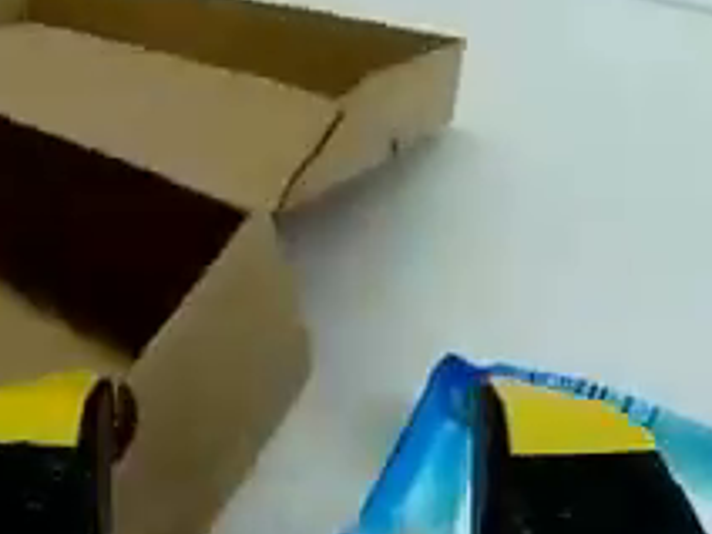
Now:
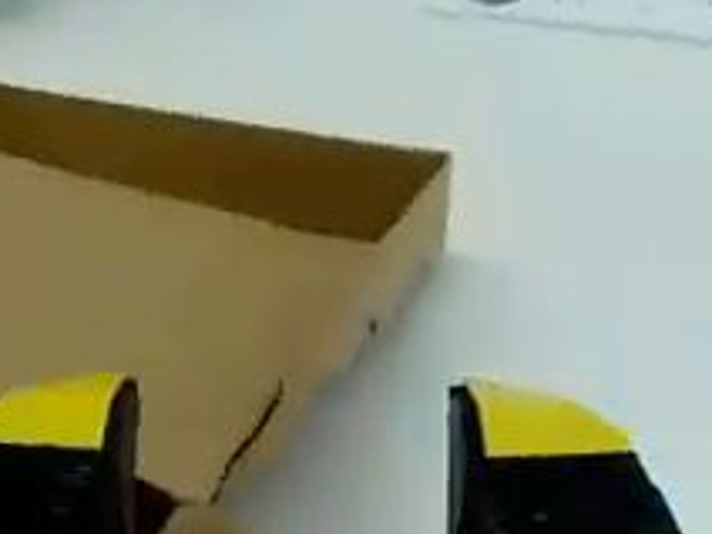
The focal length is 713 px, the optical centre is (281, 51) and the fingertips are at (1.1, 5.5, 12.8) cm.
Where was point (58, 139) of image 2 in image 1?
[127, 19]
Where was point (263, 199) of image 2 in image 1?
[302, 68]
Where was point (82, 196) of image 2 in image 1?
[150, 66]
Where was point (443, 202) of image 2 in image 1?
[454, 79]
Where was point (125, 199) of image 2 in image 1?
[188, 71]
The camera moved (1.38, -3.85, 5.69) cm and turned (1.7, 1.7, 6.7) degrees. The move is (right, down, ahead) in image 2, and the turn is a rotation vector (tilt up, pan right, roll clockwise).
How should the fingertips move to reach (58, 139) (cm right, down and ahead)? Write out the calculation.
In image 1: (127, 19)
Lens distortion: small
Without the rotation = (127, 19) rotated by (-1.7, -1.7, -6.7) degrees = (103, 60)
Disparity in y = 60 - 139 = -79 px
Pixels from centre = 60 - 51 = 9 px
Depth = (focal length * move down - pixels from centre * move ahead) / disparity = (713 * (-3.85) - 9 * 5.69) / (-79) = (-2745.05 - 51.21) / (-79) = -2796.26 / (-79) = 35.4 cm
Right of the camera ~ -11.5 cm
Down from the camera ~ 4.5 cm
From the fingertips = (right, down, depth) - fingertips = (-11.5, 4.5, 35.4) - (1.1, 5.5, 12.8) = (-12.6, -1.0, 22.6) cm
Between the fingers? no
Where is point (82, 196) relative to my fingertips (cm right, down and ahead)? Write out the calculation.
In image 1: (150, 66)
Lens distortion: small
Without the rotation = (150, 66) rotated by (-1.7, -1.7, -6.7) degrees = (132, 104)
Disparity in y = 104 - 196 = -92 px
Pixels from centre = 104 - 51 = 53 px
Depth = (focal length * move down - pixels from centre * move ahead) / disparity = (713 * (-3.85) - 53 * 5.69) / (-92) = (-2745.05 - 301.57) / (-92) = -3046.62 / (-92) = 33.1 cm
Right of the camera ~ -9.7 cm
Down from the camera ~ 7.0 cm
From the fingertips = (right, down, depth) - fingertips = (-9.7, 7.0, 33.1) - (1.1, 5.5, 12.8) = (-10.8, 1.5, 20.3) cm
Between the fingers? no
